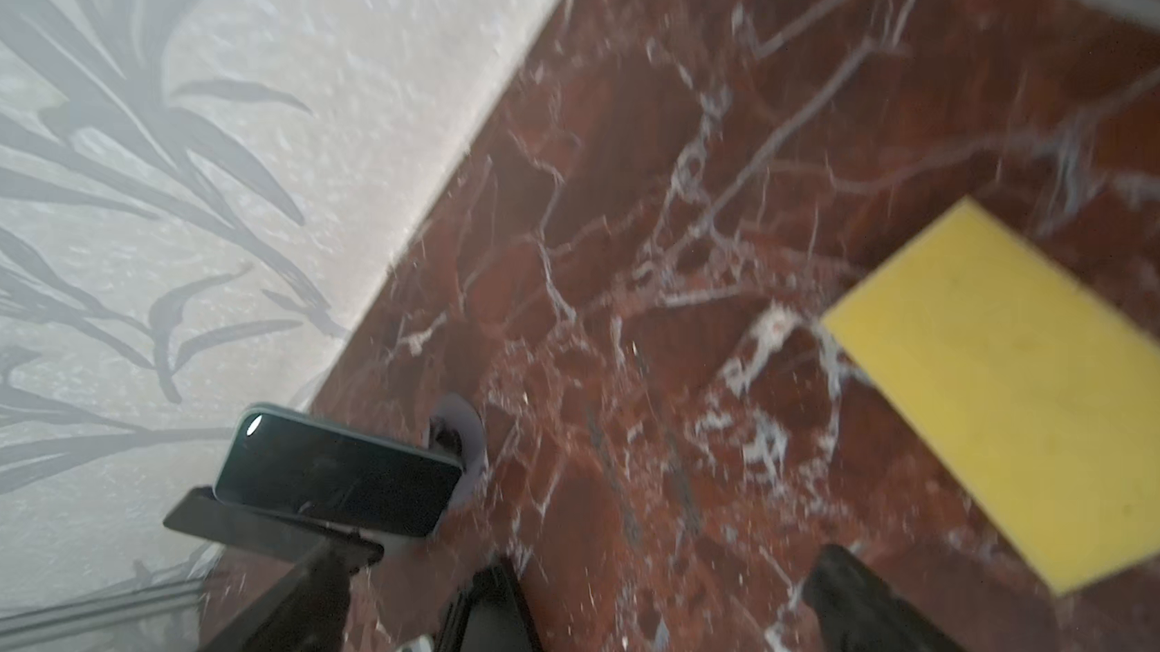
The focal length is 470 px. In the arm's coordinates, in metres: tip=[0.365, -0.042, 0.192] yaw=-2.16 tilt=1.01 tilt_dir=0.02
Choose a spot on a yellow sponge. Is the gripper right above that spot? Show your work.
Yellow sponge: pixel (1095, 443)
Where the gripper would land: (819, 498)
Error right in the image ≈ 0.092 m
Error up in the image ≈ 0.022 m
Image right, in the arm's axes = (cos(yaw), sin(yaw)) = (cos(-2.16), sin(-2.16)) = (-0.556, -0.831)
Image up, in the arm's axes = (-sin(yaw), cos(yaw)) = (0.831, -0.556)
Move = error right * image right + error up * image up = 0.092 * (-0.556, -0.831) + 0.022 * (0.831, -0.556) = (-0.033, -0.089) m
Goal = tip + move = (0.365, -0.042) + (-0.033, -0.089) = (0.332, -0.131) m
Distance to move = sqrt((-0.033)^2 + (-0.089)^2) = 0.095 m
Lined up (within 0.02 m)? 0.095 >= 0.02, so no
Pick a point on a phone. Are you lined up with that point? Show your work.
Phone: pixel (301, 466)
Where the gripper would land: (819, 498)
Error right in the image ≈ -0.277 m
Error up in the image ≈ 0.012 m
Image right, in the arm's axes = (cos(yaw), sin(yaw)) = (cos(-2.16), sin(-2.16)) = (-0.556, -0.831)
Image up, in the arm's axes = (-sin(yaw), cos(yaw)) = (0.831, -0.556)
Move = error right * image right + error up * image up = -0.277 * (-0.556, -0.831) + 0.012 * (0.831, -0.556) = (0.164, 0.224) m
Goal = tip + move = (0.365, -0.042) + (0.164, 0.224) = (0.529, 0.182) m
Distance to move = sqrt(0.164^2 + 0.224^2) = 0.278 m
Lined up (within 0.02 m)? 0.278 >= 0.02, so no
